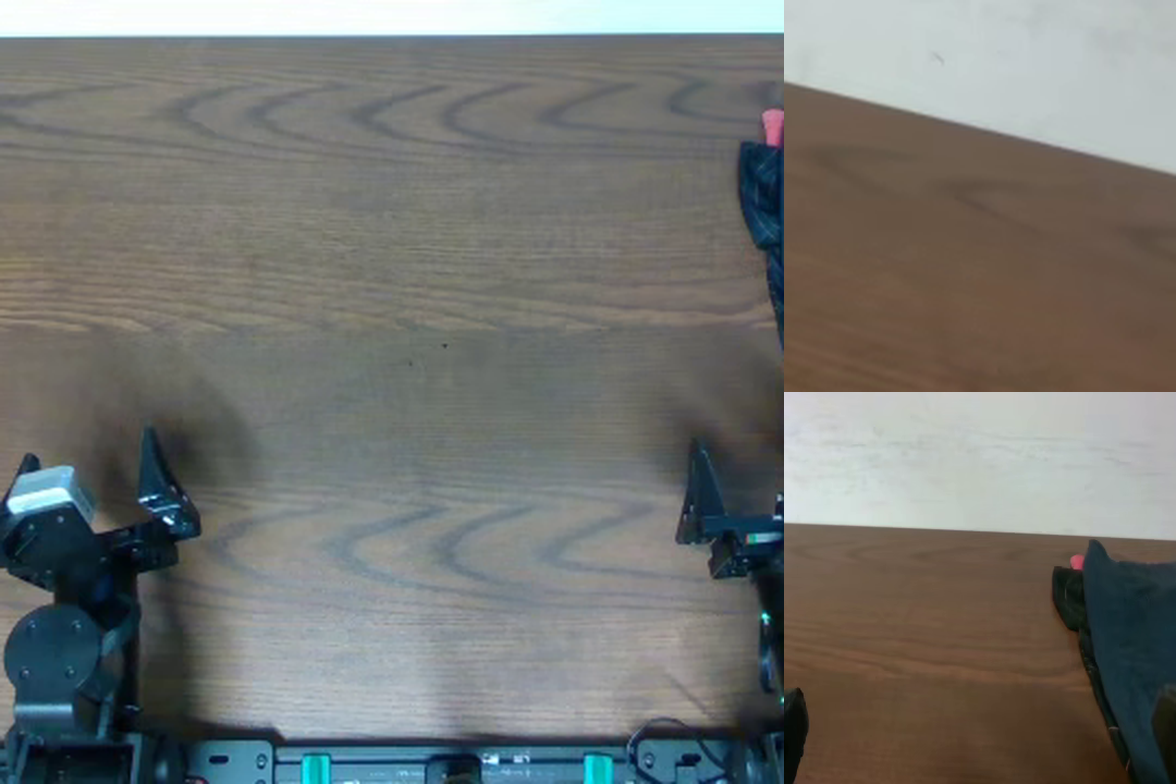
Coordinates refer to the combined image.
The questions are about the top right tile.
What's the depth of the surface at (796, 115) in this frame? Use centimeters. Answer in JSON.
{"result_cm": 57.0}
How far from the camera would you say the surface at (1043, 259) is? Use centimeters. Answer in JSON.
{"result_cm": 50.3}
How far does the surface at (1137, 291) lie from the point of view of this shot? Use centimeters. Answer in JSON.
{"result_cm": 50.5}
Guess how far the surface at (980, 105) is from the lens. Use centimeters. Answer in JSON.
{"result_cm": 62.9}
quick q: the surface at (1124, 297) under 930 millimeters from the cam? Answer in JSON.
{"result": true}
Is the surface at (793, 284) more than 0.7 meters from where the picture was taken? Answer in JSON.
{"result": false}
